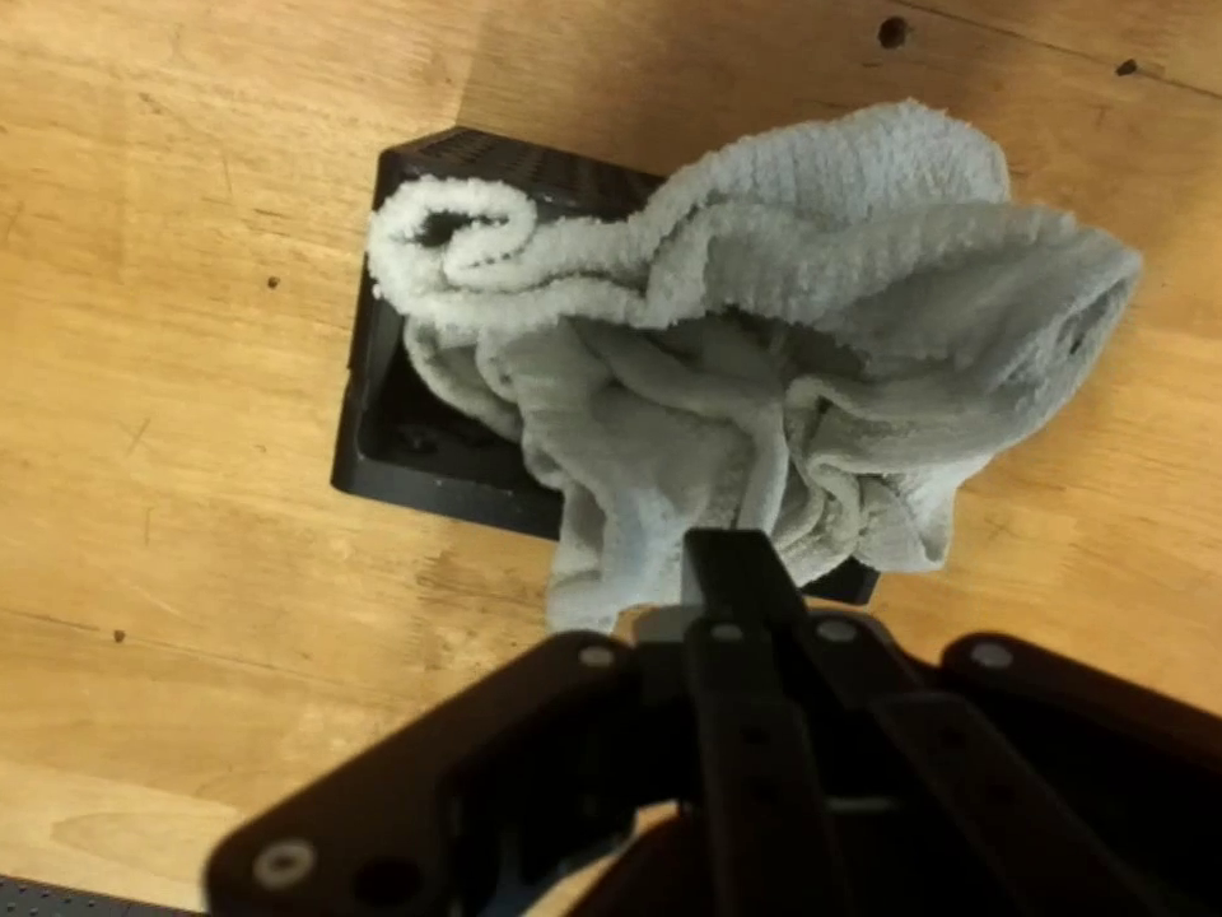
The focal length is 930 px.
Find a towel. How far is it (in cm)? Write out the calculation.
Position in the image: (758, 358)
Opposite edges: (735, 143), (804, 581)
Span in pixels = √((804 - 735)² + (581 - 143)²) = 443 px
Real span ≈ 9.7 cm
Depth = focal length × real span / span in pixels = 930 × 9.7 / 443 = 20.4 cm
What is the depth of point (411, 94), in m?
0.309
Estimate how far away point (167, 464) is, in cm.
36.2
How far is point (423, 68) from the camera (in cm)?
30.6
